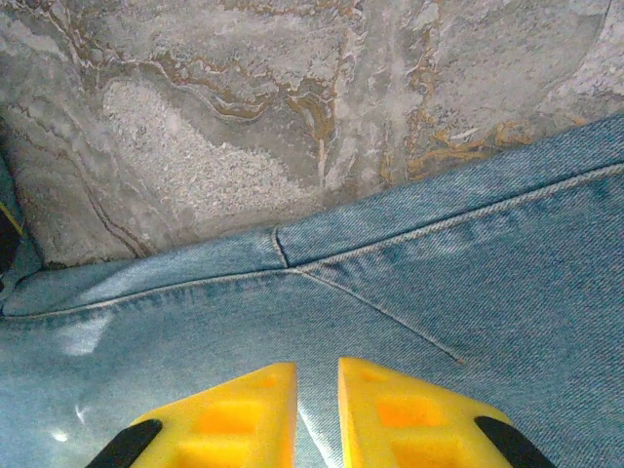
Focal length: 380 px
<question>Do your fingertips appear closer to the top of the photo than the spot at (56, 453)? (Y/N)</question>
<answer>Y</answer>
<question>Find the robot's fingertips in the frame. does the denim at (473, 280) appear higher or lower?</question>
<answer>higher</answer>
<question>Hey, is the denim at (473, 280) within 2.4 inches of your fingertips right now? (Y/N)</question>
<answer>N</answer>
